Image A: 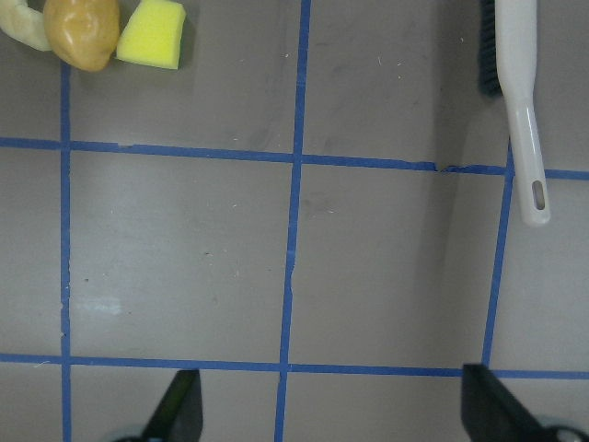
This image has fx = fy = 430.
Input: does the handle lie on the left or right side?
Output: right
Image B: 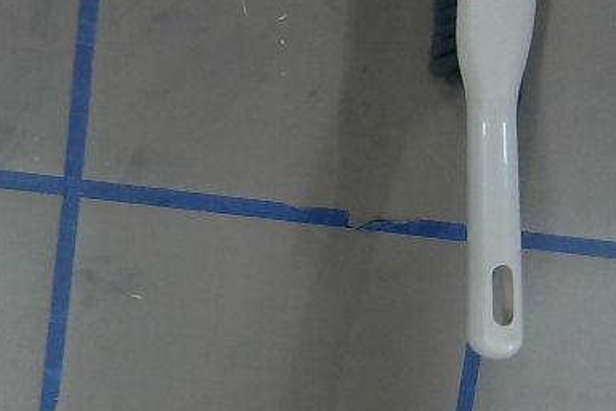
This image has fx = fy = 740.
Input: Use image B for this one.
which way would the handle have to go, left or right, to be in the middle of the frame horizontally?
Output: left
